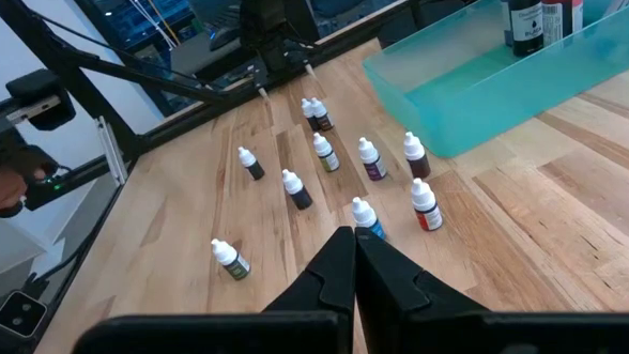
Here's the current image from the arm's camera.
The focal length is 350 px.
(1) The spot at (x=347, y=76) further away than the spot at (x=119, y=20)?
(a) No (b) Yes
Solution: (a) No
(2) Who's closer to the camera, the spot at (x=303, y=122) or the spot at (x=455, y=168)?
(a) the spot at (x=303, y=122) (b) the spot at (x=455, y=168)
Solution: (b) the spot at (x=455, y=168)
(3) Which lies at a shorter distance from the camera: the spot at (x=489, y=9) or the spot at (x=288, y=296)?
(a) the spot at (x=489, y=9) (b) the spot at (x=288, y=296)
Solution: (b) the spot at (x=288, y=296)
